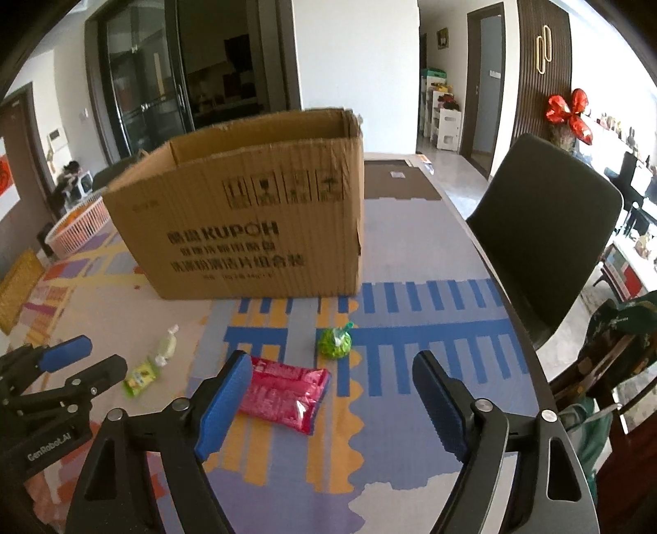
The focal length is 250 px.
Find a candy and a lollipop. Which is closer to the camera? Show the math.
Candy: pixel (166, 345), depth ≈ 20.8 cm
Lollipop: pixel (335, 344), depth ≈ 18.5 cm
Comparison: 18.5 < 20.8
Closer to the camera: lollipop
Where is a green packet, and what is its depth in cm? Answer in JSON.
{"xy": [139, 378], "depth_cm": 17.0}
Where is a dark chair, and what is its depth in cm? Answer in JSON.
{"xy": [546, 242], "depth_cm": 41.2}
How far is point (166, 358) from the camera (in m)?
0.199
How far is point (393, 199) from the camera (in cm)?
37.6
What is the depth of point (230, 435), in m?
0.154
